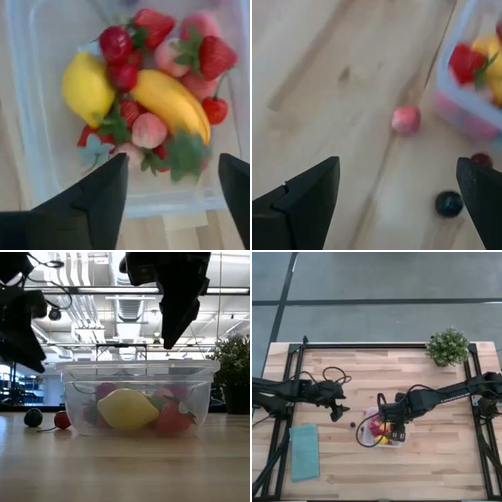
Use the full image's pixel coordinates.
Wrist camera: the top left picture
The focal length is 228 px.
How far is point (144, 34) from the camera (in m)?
0.18
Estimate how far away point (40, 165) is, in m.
0.22
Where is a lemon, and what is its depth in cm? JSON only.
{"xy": [85, 87], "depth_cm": 17.5}
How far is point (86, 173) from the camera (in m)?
0.22
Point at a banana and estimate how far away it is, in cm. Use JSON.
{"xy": [169, 104], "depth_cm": 17.5}
